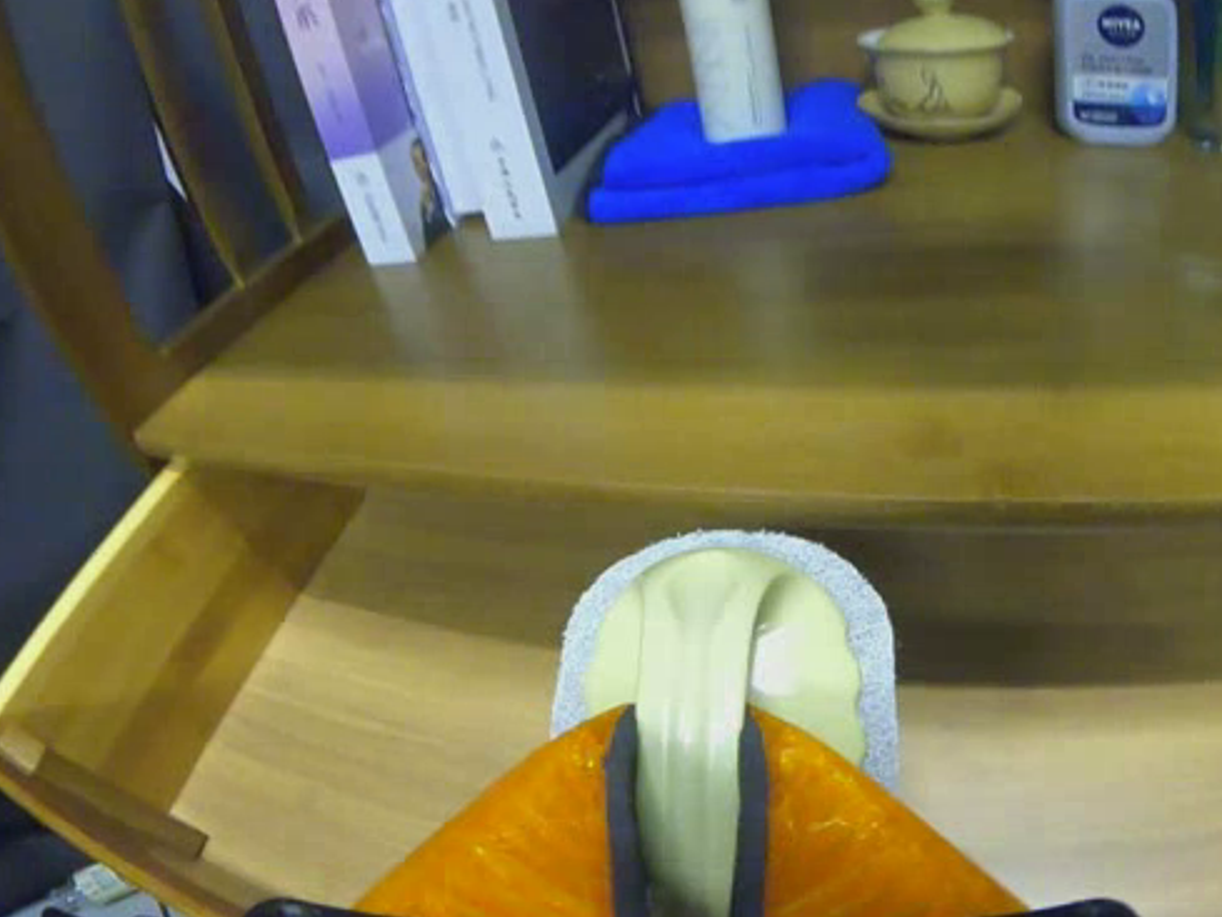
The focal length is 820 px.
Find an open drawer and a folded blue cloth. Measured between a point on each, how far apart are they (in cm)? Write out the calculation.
Open drawer: pixel (1135, 763), depth ≈ 21.2 cm
Folded blue cloth: pixel (733, 163), depth ≈ 34.4 cm
Difference in the image plane ≈ 28.2 cm
Depth difference = 34.4 - 21.2 = 13.2 cm
Straight-line distance = √(difference in the image plane² + depth difference²) = √(28.2² + 13.2²) = 31.1 cm
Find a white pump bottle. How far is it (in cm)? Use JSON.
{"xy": [723, 1], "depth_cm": 34.3}
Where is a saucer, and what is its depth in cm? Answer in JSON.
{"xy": [943, 126], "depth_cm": 36.7}
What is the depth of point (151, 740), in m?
0.24
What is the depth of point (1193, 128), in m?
0.35
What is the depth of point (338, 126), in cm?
32.2
